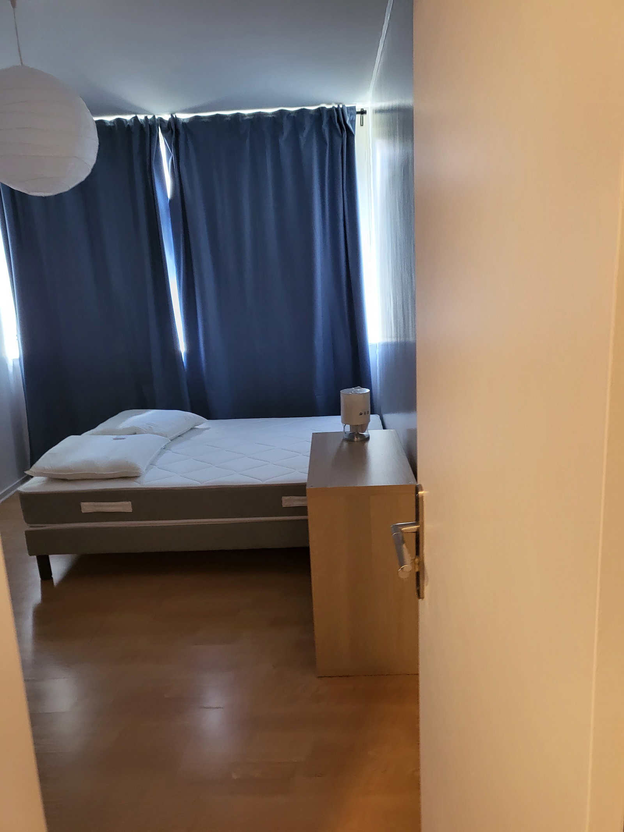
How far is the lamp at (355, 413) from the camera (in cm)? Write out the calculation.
Endpoints: (355, 387), (356, 441)
Real size ≈ 24.4 cm
Apparent size = sqrt((356 - 355)^2 + (441 - 387)^2) = 54 px
Focal length ≈ 620 px
Distance from the camera = focal length * real size / apparent size = 620 * 24.4 / 54 = 280.1 cm
